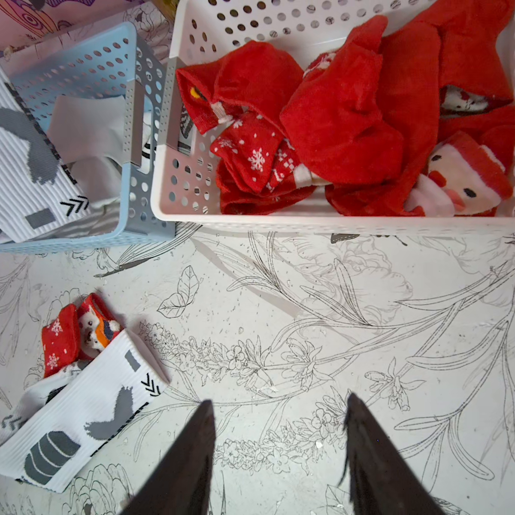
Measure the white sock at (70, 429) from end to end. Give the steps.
Actual span ~ 20.3 cm
Edge pixels: (16, 478), (153, 356)
Span in the image = sqrt((153 - 16)**2 + (478 - 356)**2) = 183 px
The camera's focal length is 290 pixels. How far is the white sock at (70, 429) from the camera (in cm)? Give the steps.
Distance from the camera = focal length * actual span / span in the image = 290 * 20.3 / 183 = 32.2 cm
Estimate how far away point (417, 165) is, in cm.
20.7
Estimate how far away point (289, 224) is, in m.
0.205
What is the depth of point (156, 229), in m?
0.312
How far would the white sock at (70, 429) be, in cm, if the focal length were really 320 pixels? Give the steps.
Distance from the camera = focal length * actual span / span in the image = 320 * 20.3 / 183 = 35.5 cm
